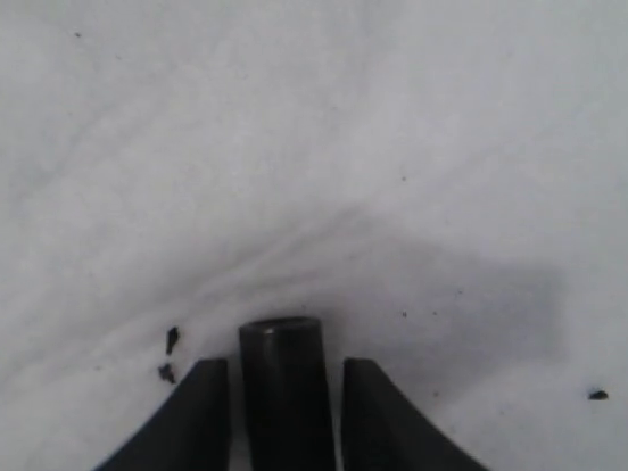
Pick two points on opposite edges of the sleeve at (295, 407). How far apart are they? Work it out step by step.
True size ≈ 1.7 cm
Edges: (245, 413), (330, 404)
Size in the image = √((330 - 245)² + (413 - 404)²) = 85 px
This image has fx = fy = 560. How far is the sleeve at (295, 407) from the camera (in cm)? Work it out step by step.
Distance = focal length · true size / size in the image = 560 · 1.7 / 85 = 11.2 cm
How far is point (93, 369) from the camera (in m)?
0.114
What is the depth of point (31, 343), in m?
0.111
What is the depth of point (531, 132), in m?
0.136
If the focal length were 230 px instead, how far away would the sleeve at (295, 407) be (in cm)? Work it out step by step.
Distance = focal length · true size / size in the image = 230 · 1.7 / 85 = 4.6 cm
